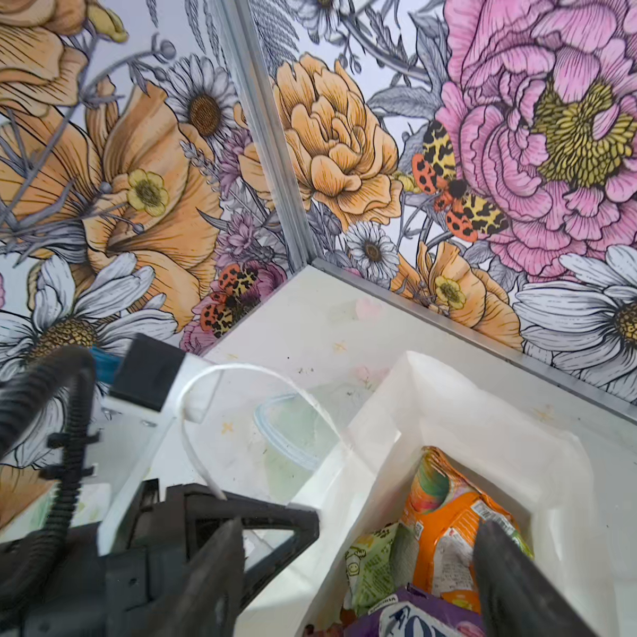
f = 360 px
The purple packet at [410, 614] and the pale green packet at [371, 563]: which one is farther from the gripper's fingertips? pale green packet
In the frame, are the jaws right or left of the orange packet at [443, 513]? left
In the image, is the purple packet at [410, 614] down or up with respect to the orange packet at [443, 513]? down
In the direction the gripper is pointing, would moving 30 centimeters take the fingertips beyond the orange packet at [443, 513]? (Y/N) Y.
